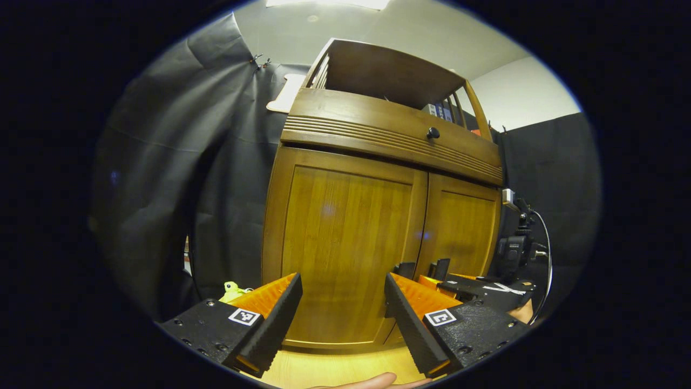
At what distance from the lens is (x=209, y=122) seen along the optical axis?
16.60 inches

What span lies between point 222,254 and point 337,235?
1.791 feet

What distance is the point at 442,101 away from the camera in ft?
2.057

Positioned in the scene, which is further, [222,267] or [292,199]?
[222,267]

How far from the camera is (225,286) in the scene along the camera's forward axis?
30.9 cm

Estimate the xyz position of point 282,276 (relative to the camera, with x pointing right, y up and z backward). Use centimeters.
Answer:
(-10.2, -14.6, -24.2)

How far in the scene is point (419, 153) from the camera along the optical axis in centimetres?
29.4

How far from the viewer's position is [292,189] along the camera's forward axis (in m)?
0.258

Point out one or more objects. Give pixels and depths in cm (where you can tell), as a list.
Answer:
- stand [518,243]
- small green toy [232,292]: 30.2 cm
- dark knob [433,132]: 28.7 cm
- wooden shoe cabinet [378,216]: 27.8 cm

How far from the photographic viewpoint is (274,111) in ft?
2.039

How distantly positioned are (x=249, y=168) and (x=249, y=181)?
5.9cm

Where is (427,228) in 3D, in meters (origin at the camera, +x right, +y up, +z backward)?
(0.154, -0.067, -0.291)

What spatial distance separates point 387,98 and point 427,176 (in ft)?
2.178

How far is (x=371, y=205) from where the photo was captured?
0.278 metres

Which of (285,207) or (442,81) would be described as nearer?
(285,207)

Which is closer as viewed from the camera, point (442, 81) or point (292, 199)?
point (292, 199)

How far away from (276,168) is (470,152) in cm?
42.1

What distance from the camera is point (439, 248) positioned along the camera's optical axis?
293 mm
